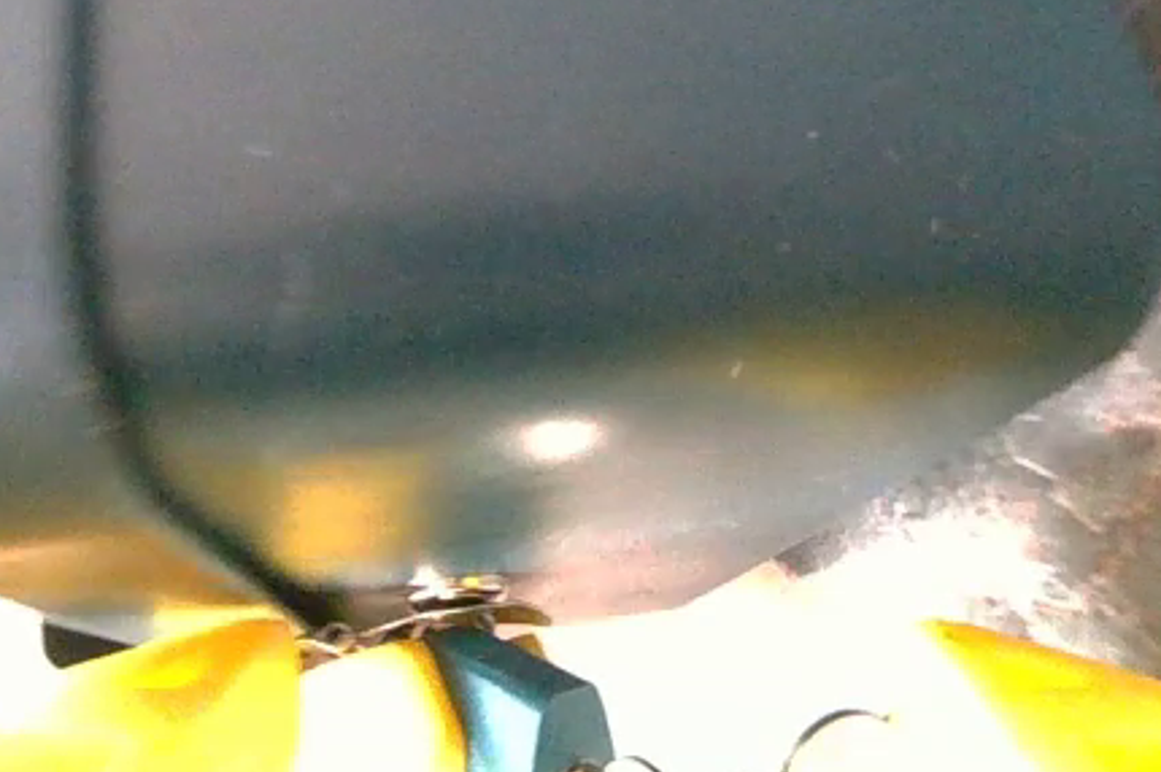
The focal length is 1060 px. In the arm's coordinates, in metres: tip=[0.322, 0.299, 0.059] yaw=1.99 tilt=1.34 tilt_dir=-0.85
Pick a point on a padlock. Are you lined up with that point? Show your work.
Padlock: pixel (527, 770)
Where the gripper would land if lowered straight down: (1045, 560)
Error right in the image ≈ -0.001 m
Error up in the image ≈ -0.018 m
Image right, in the arm's axes = (cos(yaw), sin(yaw)) = (cos(1.99), sin(1.99)) = (-0.407, 0.913)
Image up, in the arm's axes = (-sin(yaw), cos(yaw)) = (-0.913, -0.407)
Move = error right · image right + error up · image up = -0.001 · (-0.407, 0.913) + (-0.018) · (-0.913, -0.407) = (0.017, 0.006) m
Target = tip + move = (0.322, 0.299) + (0.017, 0.006) = (0.339, 0.305) m
Length of the move = √(0.017² + 0.006²) = 0.018 m
Lined up (within 0.02 m)? 0.018 < 0.02, so yes
